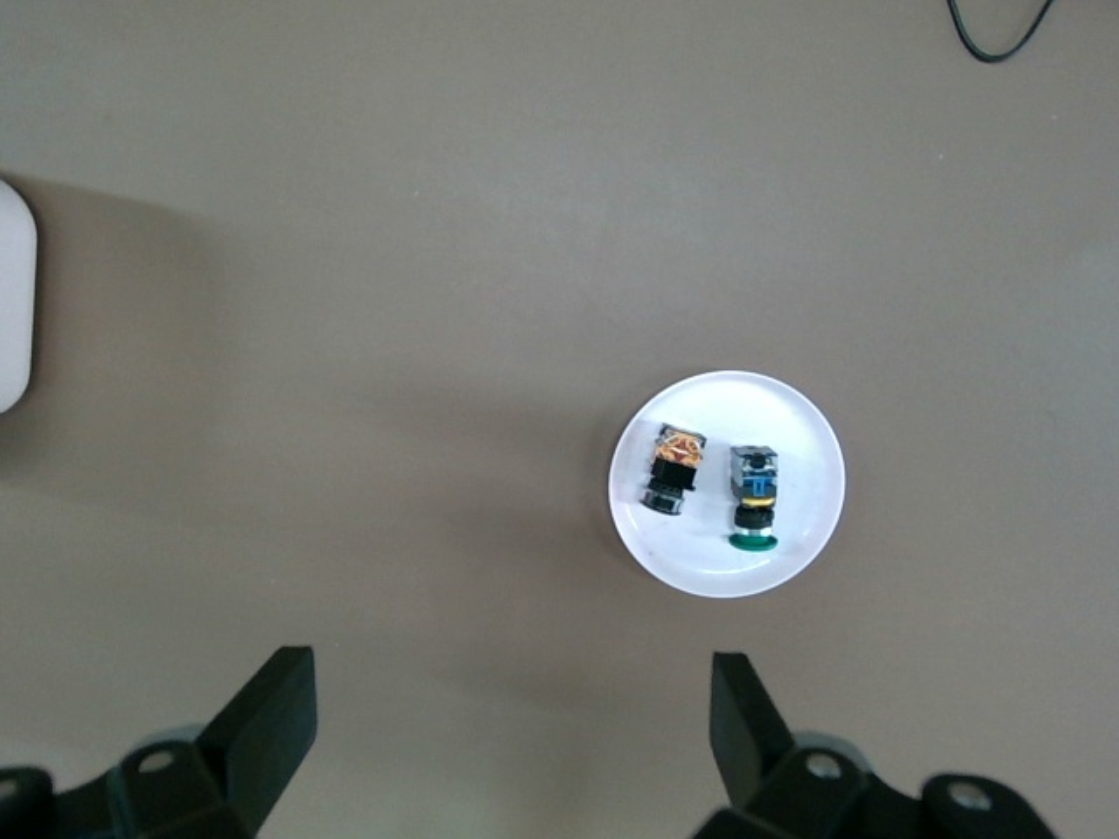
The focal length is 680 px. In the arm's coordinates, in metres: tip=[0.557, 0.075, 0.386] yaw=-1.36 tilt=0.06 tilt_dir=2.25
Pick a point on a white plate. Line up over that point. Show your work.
White plate: pixel (731, 406)
Where the gripper would land: (571, 426)
Gap right in the image ≈ 0.128 m
Gap up in the image ≈ 0.016 m
Image right, in the arm's axes = (cos(yaw), sin(yaw)) = (cos(-1.36), sin(-1.36)) = (0.209, -0.978)
Image up, in the arm's axes = (-sin(yaw), cos(yaw)) = (0.978, 0.209)
Move = gap right × image right + gap up × image up = 0.128 × (0.209, -0.978) + 0.016 × (0.978, 0.209) = (0.042, -0.122) m
Target = tip + move = (0.557, 0.075) + (0.042, -0.122) = (0.599, -0.047) m
Distance to move = √(0.042² + (-0.122)²) = 0.129 m
Lined up before moving (within 0.02 m)? 0.129 ≥ 0.02, so no
